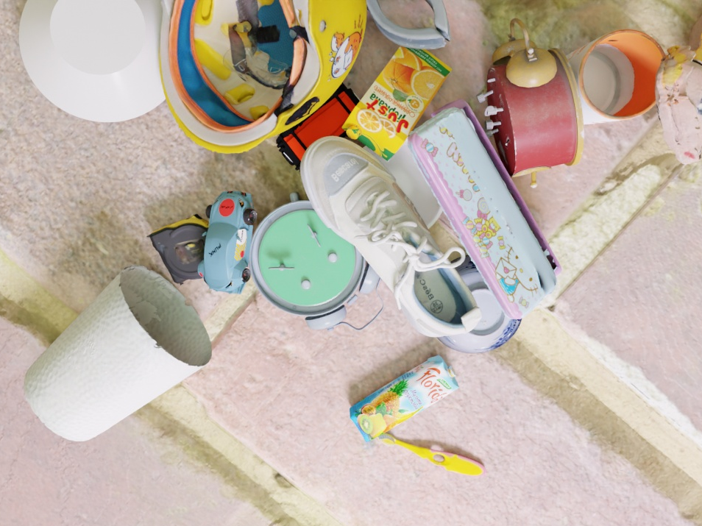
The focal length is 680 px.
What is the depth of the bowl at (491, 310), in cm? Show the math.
Edges: (457, 268), (513, 335)
Real size parallel to the image plane ≈ 9.7 cm
Apparent size = √((513 - 457)² + (335 - 268)²) = 87 px
Depth = focal length × real size / apparent size = 680 × 9.7 / 87 = 75.8 cm
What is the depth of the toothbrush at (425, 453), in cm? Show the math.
Edges: (378, 437), (483, 468)
Real size parallel to the image plane ≈ 12.8 cm
Apparent size = √((483 - 378)² + (468 - 437)²) = 109 px
Depth = focal length × real size / apparent size = 680 × 12.8 / 109 = 79.9 cm
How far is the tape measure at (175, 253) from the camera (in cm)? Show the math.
Edges: (177, 221), (199, 278)
Real size parallel to the image plane ≈ 6.8 cm
Apparent size = √((199 - 177)² + (278 - 221)²) = 61 px
Depth = focal length × real size / apparent size = 680 × 6.8 / 61 = 75.8 cm
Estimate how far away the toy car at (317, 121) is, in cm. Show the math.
Edges: (284, 158), (358, 98)
Real size parallel to the image plane ≈ 10.1 cm
Apparent size = √((358 - 284)² + (158 - 98)²) = 95 px
Depth = focal length × real size / apparent size = 680 × 10.1 / 95 = 72.3 cm
